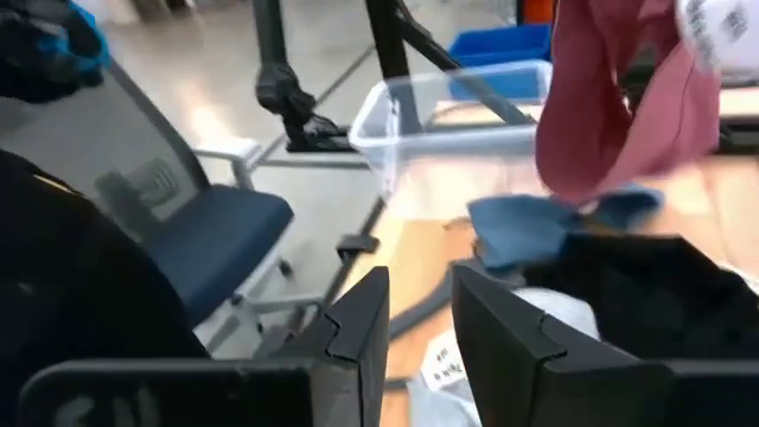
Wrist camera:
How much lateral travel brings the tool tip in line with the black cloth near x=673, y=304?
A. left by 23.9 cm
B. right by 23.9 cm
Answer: B. right by 23.9 cm
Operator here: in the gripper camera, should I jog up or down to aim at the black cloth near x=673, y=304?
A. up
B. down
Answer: B. down
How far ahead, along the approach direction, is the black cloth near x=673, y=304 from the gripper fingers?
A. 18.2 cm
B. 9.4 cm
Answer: A. 18.2 cm
